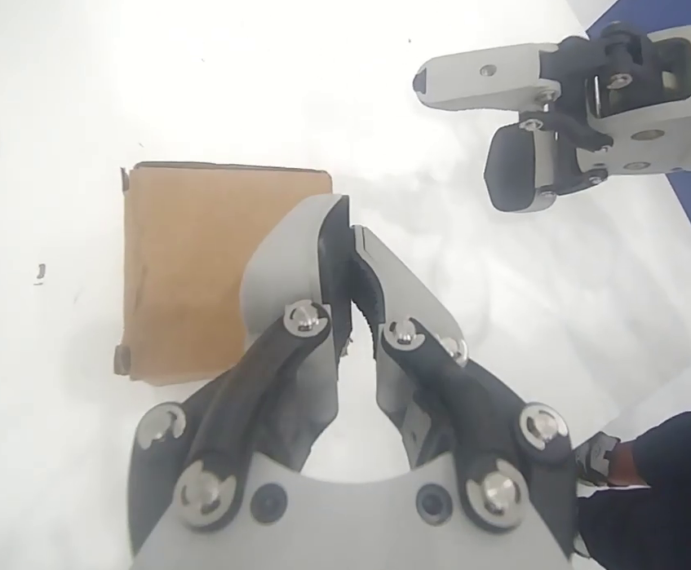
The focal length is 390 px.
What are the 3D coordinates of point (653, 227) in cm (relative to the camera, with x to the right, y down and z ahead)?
(28.4, -5.1, 33.9)

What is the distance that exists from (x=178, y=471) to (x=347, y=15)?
1.129 feet

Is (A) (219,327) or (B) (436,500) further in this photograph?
(A) (219,327)

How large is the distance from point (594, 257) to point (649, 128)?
0.195 meters

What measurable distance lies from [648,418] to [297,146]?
1371 mm

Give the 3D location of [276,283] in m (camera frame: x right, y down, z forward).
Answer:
(-0.018, -0.001, 0.101)

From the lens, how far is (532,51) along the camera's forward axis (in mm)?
134

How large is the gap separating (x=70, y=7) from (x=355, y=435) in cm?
33.4

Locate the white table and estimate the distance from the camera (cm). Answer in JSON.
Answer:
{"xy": [94, 6], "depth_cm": 24.2}

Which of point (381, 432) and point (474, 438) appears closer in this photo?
point (474, 438)

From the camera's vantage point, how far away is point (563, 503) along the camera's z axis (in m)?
0.067

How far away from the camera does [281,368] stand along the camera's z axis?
8.2 cm

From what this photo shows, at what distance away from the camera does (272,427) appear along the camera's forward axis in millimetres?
76

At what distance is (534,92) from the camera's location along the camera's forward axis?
0.451 ft

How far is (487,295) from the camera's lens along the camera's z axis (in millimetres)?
277

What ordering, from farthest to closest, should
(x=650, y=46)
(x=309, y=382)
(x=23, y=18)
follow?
(x=23, y=18) > (x=650, y=46) > (x=309, y=382)

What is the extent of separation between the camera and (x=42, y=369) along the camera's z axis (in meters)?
0.201

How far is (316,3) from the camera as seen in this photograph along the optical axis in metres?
0.292

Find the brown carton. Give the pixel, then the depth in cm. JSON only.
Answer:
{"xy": [202, 261], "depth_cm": 14.0}
